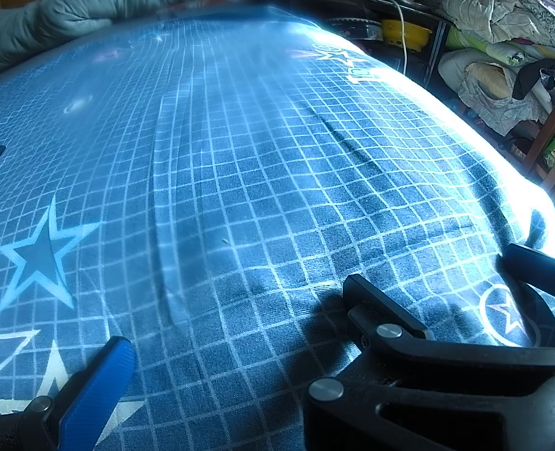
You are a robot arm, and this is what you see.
| depth to the spot at pixel (215, 86) | 0.225 m. |
| camera depth of the spot at pixel (189, 433) | 0.075 m. |
| farther from lens, the spot at pixel (117, 154) or the spot at pixel (246, 300) | The spot at pixel (117, 154). |
| more remote of the spot at pixel (22, 244) and the spot at pixel (303, 357) | The spot at pixel (22, 244). |
| depth to the spot at pixel (165, 344) | 0.095 m. |
| real distance the spot at pixel (215, 86) to the spot at pixel (189, 433) | 0.236 m. |
